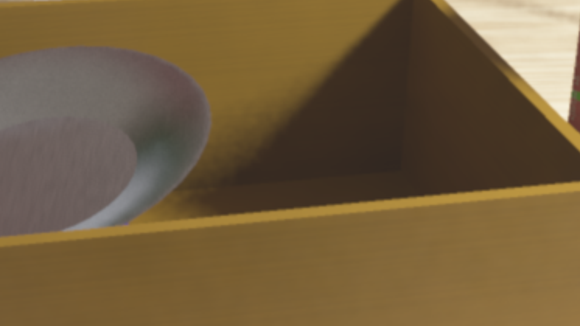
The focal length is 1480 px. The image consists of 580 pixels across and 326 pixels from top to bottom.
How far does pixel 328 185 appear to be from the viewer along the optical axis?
33.69 inches

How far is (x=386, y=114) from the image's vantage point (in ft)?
2.809

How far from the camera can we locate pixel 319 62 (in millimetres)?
831

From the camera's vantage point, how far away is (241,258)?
575mm

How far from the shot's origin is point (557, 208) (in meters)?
0.603

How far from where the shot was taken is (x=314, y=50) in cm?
82.7

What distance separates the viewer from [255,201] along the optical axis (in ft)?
2.741

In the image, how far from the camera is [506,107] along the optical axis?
2.332 feet
